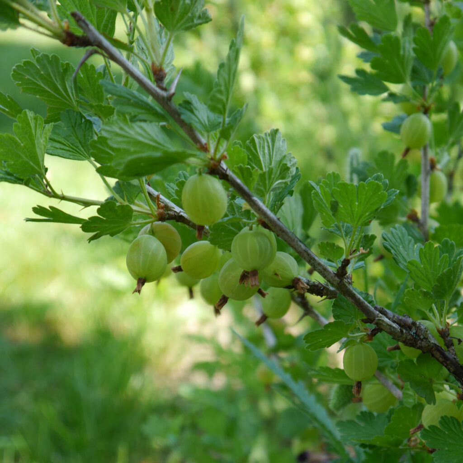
1. Tell me by how much the cluster of gooseberries at pixel [211, 259] is farther from the camera than the thorn on branch at pixel [173, 85].
With the thorn on branch at pixel [173, 85] set to zero depth, the cluster of gooseberries at pixel [211, 259] sits at 3.5 cm.
2. Give me the range from the camera to the dark green leaf at pixel [304, 401].
The dark green leaf at pixel [304, 401] lies at roughly 34.4 cm from the camera.
3. I want to know how far the gooseberry at pixel [146, 260] is from the camera.
Judging by eye, the gooseberry at pixel [146, 260] is 24.8 cm from the camera.
